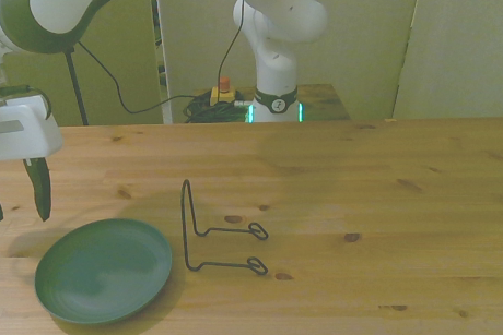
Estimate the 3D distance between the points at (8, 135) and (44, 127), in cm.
5.3
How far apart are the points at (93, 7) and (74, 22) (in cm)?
3.8
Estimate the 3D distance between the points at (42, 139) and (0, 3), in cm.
16.7
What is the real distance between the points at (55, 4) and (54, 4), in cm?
0.1
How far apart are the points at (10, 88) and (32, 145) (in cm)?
7.8
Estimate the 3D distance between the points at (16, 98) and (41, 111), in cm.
3.7
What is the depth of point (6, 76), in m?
0.576
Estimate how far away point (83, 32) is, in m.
0.545
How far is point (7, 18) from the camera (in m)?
0.493
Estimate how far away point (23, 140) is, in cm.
56.1
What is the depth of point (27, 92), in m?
0.550
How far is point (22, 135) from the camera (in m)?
0.559
